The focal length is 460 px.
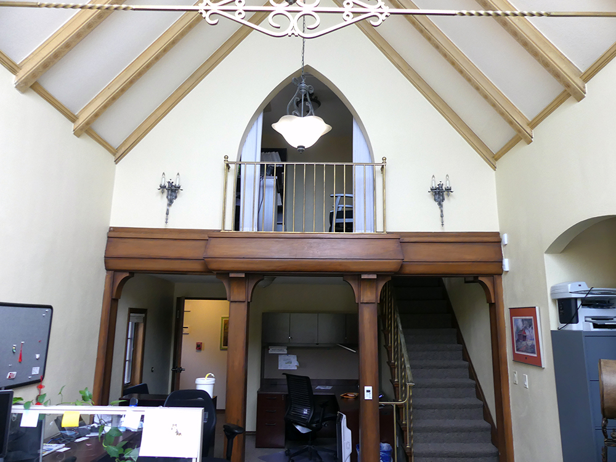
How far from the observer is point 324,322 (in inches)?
296

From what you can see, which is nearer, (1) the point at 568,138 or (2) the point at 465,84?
(1) the point at 568,138

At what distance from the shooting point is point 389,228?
5.12 metres

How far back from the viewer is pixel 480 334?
5.88 meters

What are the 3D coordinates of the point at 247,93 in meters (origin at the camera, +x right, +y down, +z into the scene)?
(-0.71, -1.62, 5.43)

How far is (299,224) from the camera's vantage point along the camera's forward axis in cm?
839

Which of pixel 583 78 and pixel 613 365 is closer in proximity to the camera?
pixel 613 365

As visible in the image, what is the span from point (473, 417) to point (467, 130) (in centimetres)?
348

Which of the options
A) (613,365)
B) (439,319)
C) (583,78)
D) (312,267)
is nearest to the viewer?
(613,365)

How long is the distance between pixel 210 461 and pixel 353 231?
8.61ft

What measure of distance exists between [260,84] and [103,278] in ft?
9.30

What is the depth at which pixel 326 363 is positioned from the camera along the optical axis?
25.2 ft

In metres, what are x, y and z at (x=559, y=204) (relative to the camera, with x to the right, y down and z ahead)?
(2.15, -0.23, 3.94)

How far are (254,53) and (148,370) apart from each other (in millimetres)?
4787

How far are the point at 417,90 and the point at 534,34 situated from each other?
1858mm

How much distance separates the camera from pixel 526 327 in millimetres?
4461

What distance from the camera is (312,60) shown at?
18.0ft

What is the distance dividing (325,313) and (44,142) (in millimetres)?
4885

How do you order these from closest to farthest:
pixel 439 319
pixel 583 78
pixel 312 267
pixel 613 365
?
pixel 613 365, pixel 583 78, pixel 312 267, pixel 439 319

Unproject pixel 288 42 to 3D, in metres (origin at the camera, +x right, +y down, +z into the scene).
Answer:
(-0.23, -2.25, 5.52)

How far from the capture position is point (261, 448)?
652 centimetres

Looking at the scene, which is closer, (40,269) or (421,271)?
(40,269)

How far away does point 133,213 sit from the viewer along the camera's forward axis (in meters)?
5.19
